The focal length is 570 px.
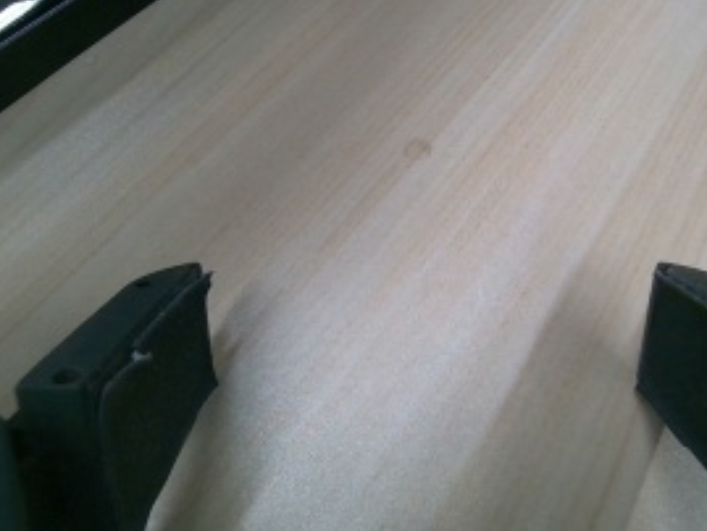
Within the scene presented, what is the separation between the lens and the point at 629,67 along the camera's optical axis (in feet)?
0.455

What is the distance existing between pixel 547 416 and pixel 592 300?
0.025m

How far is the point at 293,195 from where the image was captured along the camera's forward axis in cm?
12.2

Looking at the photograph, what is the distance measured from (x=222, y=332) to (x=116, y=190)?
1.65 inches

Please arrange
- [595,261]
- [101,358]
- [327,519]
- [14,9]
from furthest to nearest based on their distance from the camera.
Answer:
[14,9]
[595,261]
[327,519]
[101,358]

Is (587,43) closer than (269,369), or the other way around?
(269,369)

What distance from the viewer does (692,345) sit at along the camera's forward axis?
7.3 centimetres

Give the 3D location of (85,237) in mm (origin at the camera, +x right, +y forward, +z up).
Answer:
(-55, 118, 6)

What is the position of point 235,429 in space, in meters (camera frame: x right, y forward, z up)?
(-0.020, 0.099, -0.028)

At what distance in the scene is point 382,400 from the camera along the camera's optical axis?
3.96 inches

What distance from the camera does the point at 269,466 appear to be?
9.6 centimetres

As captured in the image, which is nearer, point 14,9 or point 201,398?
point 201,398

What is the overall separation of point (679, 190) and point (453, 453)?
0.076m

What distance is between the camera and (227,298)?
111mm

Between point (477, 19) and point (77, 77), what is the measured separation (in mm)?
102

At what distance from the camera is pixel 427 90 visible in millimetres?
136

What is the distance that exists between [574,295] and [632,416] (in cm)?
2.4

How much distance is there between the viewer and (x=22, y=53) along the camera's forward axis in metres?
0.133

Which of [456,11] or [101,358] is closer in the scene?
[101,358]

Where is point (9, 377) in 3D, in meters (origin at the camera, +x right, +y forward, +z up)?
(-0.062, 0.105, -0.020)

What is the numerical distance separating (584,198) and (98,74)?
4.65 inches

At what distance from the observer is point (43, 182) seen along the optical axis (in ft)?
0.411

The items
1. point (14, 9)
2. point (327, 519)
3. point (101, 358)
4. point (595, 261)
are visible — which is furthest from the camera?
point (14, 9)
